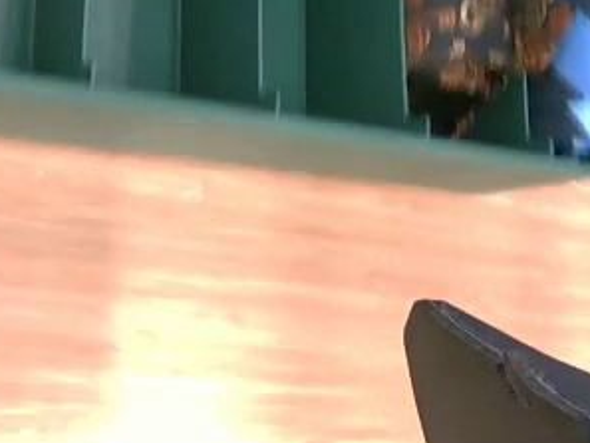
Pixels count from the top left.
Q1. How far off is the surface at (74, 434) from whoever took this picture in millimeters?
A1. 267

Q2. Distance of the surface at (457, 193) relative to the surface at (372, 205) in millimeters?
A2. 51

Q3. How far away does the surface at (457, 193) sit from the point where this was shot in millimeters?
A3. 380

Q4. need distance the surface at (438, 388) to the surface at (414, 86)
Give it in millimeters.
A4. 182

